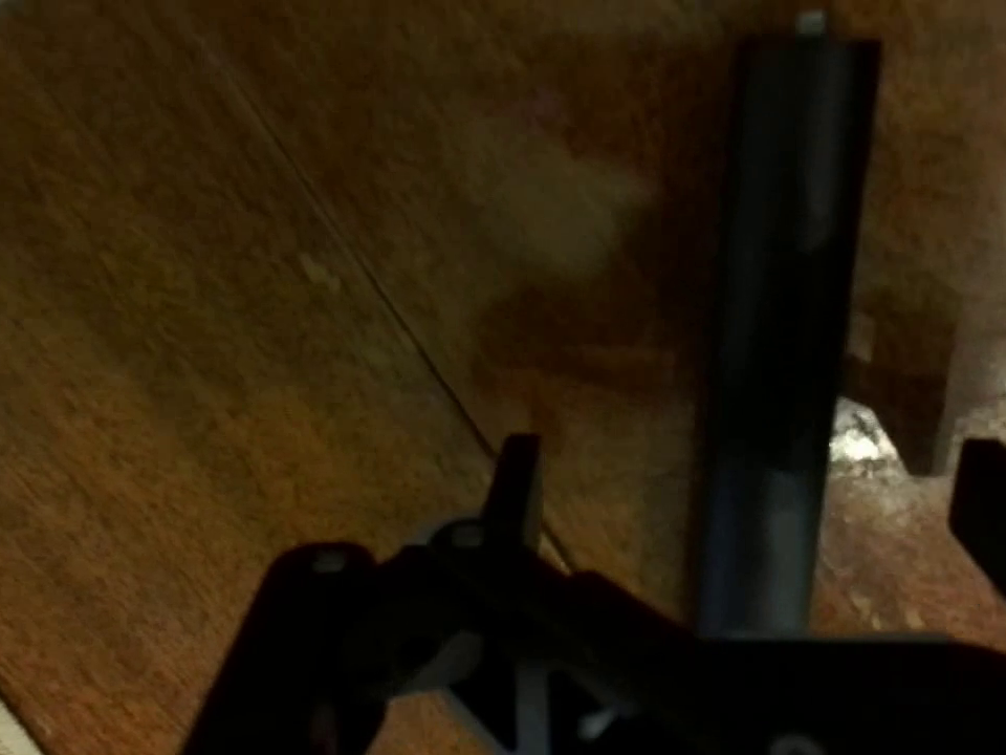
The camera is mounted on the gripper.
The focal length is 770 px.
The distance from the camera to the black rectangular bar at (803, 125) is 0.13 meters.
